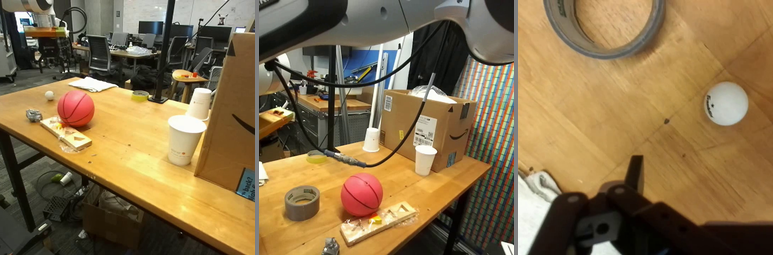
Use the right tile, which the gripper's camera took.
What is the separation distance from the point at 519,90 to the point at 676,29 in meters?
0.171

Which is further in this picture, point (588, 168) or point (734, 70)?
point (588, 168)

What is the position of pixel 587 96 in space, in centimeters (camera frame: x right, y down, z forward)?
(-6.0, -3.2, 27.2)

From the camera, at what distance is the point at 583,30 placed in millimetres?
254

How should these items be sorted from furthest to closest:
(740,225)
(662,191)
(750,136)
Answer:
(662,191), (750,136), (740,225)

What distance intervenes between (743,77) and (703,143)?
0.078 meters

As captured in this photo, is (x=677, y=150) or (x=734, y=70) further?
(x=677, y=150)

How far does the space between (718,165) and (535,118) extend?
20.2 cm

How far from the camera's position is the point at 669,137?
0.275 m

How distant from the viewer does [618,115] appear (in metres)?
0.274

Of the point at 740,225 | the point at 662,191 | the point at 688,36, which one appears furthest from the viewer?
the point at 662,191

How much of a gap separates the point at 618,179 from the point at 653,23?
0.565 ft

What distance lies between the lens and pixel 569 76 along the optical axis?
0.881 ft

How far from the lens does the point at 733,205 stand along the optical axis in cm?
28.9

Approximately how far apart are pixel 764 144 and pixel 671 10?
0.164 meters

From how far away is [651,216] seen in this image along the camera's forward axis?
0.295 ft

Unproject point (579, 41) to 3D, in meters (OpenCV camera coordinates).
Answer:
(-0.054, -0.070, 0.217)

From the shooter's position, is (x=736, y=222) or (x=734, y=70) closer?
(x=734, y=70)

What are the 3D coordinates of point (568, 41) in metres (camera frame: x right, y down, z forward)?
(-0.060, -0.068, 0.210)

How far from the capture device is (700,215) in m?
0.298

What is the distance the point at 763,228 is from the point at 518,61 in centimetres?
26.6

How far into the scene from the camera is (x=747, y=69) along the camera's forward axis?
0.806 ft

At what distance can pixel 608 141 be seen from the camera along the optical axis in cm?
28.4
